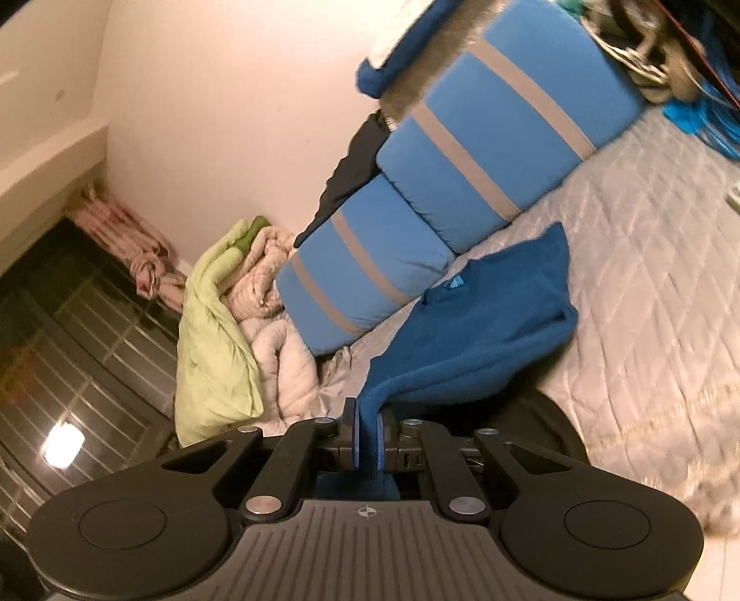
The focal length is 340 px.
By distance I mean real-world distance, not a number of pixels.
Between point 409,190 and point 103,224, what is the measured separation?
186.7 centimetres

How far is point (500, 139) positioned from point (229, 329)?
2.906 ft

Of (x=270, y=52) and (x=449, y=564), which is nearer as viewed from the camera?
(x=449, y=564)

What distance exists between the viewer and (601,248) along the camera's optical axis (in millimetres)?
379

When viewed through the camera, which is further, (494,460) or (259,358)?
(259,358)

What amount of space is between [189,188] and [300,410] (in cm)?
120.3

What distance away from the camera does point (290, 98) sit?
100.0cm

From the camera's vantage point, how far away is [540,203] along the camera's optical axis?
60.3 cm

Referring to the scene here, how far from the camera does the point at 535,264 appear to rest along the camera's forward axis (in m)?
0.47

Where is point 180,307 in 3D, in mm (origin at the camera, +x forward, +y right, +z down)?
(1687, -1018, -87)

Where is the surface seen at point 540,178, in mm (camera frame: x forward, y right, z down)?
(578, 335, -282)

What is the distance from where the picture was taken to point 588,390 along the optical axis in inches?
11.47

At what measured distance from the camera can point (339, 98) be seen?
0.95 meters

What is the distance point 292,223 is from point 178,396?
82.8cm

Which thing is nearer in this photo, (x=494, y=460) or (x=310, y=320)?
(x=494, y=460)

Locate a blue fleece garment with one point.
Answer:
[481, 333]

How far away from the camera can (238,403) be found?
0.90 m

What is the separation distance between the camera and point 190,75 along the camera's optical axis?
1006 millimetres
